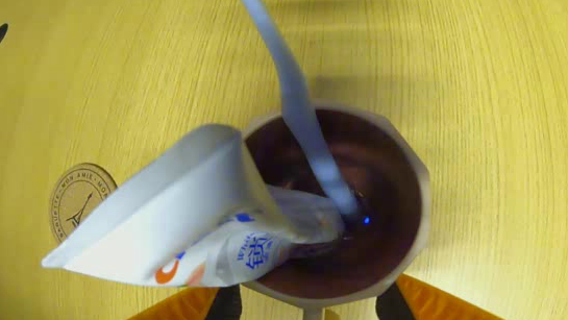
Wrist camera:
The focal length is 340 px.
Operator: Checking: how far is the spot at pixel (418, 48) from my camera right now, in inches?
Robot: 8.4 inches.
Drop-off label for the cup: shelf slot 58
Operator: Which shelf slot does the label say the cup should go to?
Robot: Shelf slot 58
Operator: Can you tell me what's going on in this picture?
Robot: A white tube with printed lettering and a long pale blue stick-like item are standing in a dark-lined cup on a light wooden surface, with a round coaster to the left and orange gripper parts at the bottom edge.
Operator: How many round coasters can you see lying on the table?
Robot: There is one round coaster.
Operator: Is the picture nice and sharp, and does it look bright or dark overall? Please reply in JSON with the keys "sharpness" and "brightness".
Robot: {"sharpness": "somewhat blurry", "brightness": "bright"}
